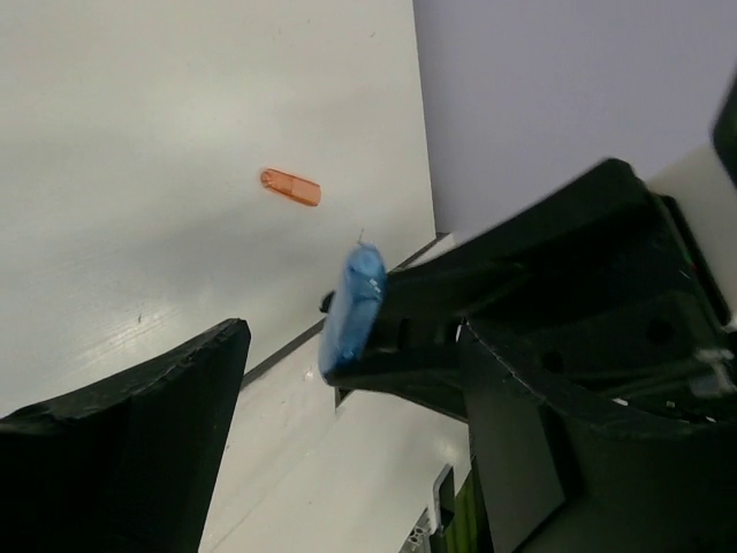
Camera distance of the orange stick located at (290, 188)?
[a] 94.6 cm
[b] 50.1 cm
[b]
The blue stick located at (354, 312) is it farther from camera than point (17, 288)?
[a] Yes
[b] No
[b]
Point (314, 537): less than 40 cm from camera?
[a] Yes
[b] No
[b]
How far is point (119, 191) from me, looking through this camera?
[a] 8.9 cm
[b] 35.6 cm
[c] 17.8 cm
[b]
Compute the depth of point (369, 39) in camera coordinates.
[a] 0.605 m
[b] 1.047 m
[a]
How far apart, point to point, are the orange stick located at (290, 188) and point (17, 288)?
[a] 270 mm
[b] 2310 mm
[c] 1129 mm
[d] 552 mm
[a]
